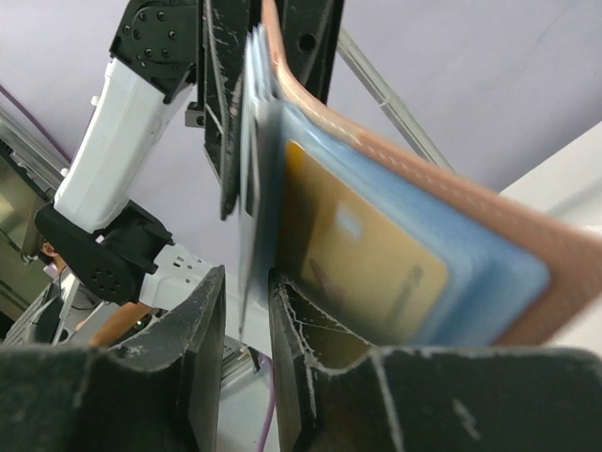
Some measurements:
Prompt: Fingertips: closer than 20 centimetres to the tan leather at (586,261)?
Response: yes

